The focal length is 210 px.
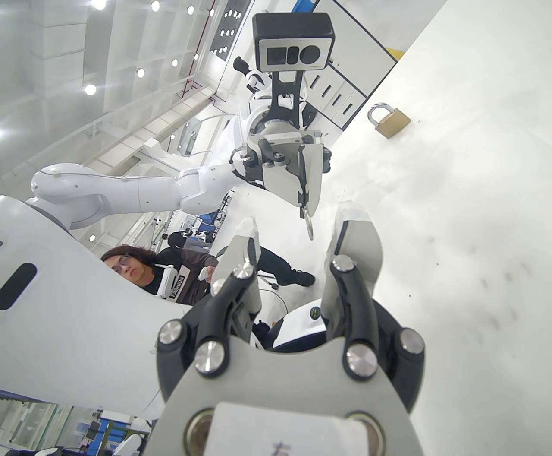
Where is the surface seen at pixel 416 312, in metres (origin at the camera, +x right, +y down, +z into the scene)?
(0.138, 0.090, 0.195)

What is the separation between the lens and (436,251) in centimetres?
20.3

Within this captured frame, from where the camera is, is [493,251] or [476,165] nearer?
[493,251]

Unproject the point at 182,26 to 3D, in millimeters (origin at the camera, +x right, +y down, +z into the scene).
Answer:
(-2172, -4490, 4356)

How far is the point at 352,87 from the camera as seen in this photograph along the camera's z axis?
202.3 cm

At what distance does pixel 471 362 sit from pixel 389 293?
9.5 centimetres

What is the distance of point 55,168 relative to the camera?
1.230 feet

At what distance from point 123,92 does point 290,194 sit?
223.75 inches

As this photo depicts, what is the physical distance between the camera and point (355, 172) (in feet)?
1.310

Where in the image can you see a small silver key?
[309,224]

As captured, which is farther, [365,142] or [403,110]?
[365,142]

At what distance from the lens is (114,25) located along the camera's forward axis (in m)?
2.920

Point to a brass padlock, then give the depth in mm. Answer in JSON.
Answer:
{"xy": [387, 121], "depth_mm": 330}

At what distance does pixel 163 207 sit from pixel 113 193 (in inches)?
4.28

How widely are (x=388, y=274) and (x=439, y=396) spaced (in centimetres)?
12.0

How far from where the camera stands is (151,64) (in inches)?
168.31

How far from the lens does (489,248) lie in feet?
0.534

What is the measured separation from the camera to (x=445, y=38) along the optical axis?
31.5 cm

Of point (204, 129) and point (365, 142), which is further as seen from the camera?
point (204, 129)
